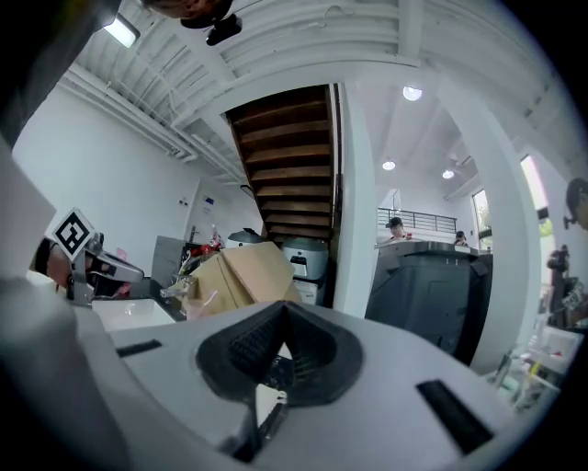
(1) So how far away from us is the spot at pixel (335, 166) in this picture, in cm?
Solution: 195.3 cm
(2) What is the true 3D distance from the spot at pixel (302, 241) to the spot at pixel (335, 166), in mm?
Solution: 1353 mm
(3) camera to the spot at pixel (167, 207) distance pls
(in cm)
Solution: 191.2 cm
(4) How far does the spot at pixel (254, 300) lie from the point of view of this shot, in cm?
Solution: 39.9 cm
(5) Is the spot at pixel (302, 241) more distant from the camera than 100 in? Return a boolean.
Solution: false
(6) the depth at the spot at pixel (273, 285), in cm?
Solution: 52.4 cm
